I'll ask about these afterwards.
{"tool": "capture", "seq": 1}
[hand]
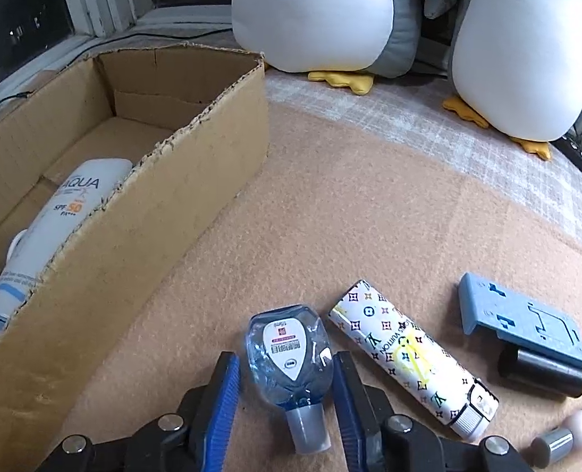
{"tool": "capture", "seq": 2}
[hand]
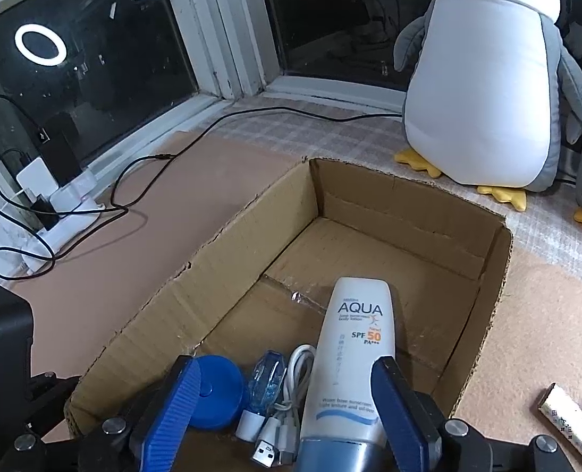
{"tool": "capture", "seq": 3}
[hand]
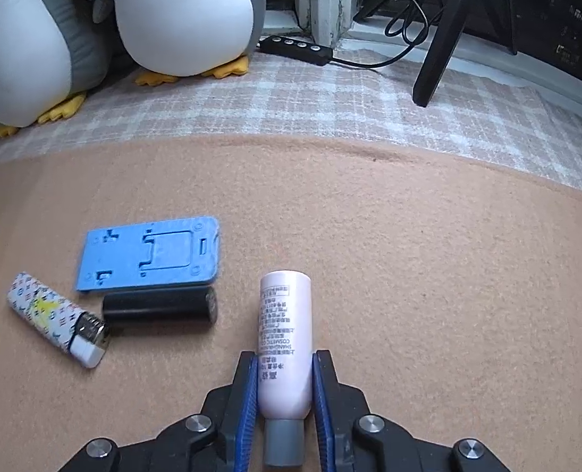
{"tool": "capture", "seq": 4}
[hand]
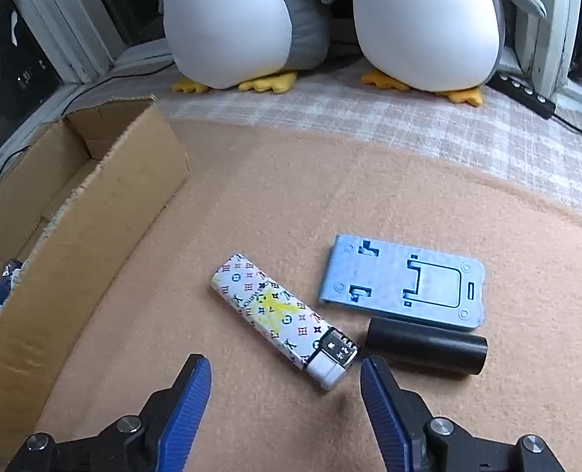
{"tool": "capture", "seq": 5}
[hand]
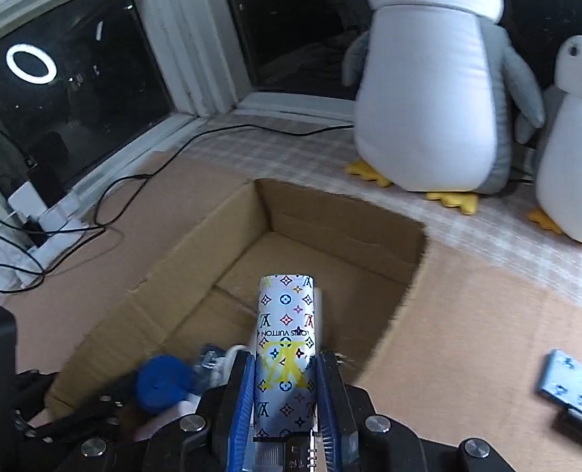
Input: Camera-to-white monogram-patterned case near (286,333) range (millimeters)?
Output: 115 mm.
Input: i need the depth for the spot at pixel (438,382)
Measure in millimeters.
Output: 193 mm.
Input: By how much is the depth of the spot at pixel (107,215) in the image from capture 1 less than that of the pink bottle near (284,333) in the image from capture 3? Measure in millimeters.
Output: 23 mm.
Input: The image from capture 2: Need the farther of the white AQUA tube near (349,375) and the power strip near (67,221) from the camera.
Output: The power strip.
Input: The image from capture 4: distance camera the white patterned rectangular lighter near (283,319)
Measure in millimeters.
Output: 140 mm.
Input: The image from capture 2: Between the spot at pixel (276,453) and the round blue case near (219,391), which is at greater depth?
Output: The round blue case near (219,391).
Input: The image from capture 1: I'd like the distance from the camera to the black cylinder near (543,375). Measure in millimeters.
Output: 101 mm.
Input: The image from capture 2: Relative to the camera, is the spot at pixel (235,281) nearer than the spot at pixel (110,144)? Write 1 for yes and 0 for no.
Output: 1
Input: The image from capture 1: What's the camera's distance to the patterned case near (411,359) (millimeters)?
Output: 112 mm.
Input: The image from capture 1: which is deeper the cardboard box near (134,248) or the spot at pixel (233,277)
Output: The spot at pixel (233,277).
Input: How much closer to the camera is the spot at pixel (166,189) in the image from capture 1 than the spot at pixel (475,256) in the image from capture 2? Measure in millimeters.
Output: 100 mm.
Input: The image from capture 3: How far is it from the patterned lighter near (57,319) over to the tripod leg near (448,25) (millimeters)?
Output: 304 mm.
